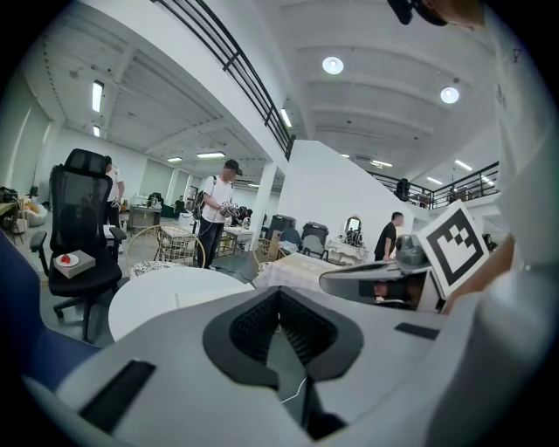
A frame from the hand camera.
Prompt: depth from camera for the spot at (321,186)
Answer in a sentence.
Response: The spot at (321,186) lies at roughly 3.59 metres from the camera.

Prompt: Find the distance between the spot at (368,208) and the spot at (319,185). Answer in a sentence.
Response: The segment joining the spot at (368,208) and the spot at (319,185) has a length of 1.51 metres.

Prompt: Which is nearer in depth, the spot at (394,182) or the spot at (342,176)? Answer in a sentence.
Response: Of the spot at (342,176) and the spot at (394,182), the one nearer the lens is the spot at (342,176).

